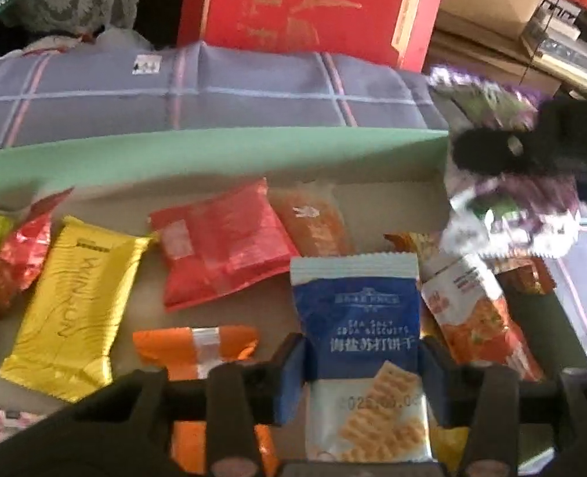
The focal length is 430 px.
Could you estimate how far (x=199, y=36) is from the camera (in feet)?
1.69

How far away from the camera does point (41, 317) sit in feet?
0.69

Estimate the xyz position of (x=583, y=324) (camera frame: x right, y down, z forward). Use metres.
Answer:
(0.241, 0.073, 0.297)

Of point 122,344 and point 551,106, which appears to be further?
point 122,344

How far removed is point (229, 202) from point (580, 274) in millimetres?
312

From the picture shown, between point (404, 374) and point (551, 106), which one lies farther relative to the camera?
point (404, 374)

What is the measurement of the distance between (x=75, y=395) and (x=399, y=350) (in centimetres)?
16.7

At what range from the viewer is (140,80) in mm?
377

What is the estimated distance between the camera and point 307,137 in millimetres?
291

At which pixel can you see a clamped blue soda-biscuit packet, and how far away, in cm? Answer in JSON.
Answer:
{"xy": [365, 326], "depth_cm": 14.2}

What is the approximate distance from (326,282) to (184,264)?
117 mm

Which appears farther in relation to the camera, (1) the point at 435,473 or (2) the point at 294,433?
(2) the point at 294,433

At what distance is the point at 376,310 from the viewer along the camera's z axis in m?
0.14

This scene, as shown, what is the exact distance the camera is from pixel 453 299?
23.9 centimetres

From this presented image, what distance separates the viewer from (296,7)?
1.650 ft

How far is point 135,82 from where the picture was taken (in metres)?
0.37

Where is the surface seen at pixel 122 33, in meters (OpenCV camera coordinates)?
(-0.356, -0.403, 0.748)

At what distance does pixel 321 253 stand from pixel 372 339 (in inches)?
4.61
